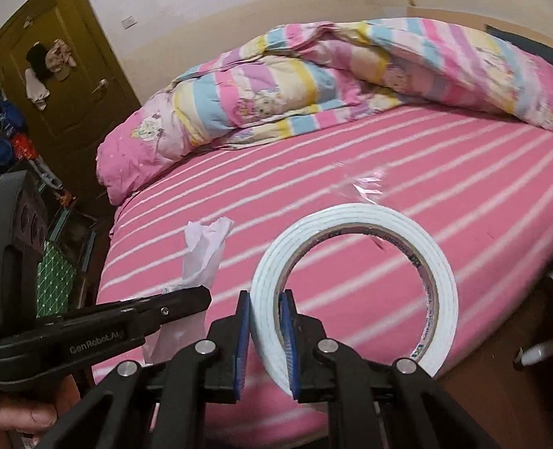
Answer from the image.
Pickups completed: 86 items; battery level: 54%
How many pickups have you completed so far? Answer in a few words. 86 items
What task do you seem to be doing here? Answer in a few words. Picking up a roll of tape
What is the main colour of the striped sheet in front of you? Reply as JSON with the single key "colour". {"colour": "pink"}
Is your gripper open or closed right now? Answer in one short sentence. It is closed on the rim of a white ring.
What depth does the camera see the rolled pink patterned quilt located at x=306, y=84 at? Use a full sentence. The z-distance from the camera to the rolled pink patterned quilt located at x=306, y=84 is 24.4 inches.
